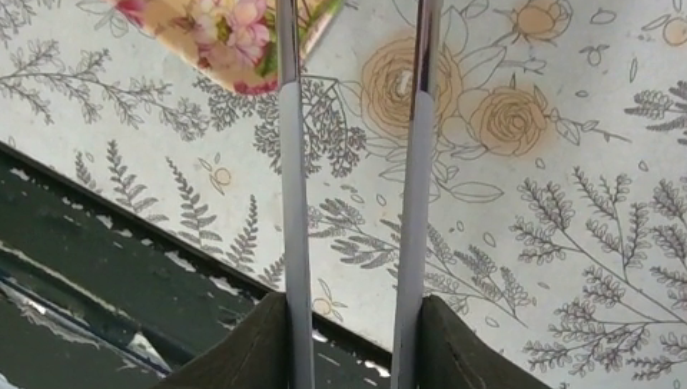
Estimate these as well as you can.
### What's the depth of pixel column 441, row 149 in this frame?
25 cm

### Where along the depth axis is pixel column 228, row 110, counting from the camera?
27 cm

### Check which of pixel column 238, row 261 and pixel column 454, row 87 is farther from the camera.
pixel column 238, row 261

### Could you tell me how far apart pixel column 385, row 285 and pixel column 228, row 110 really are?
10 cm

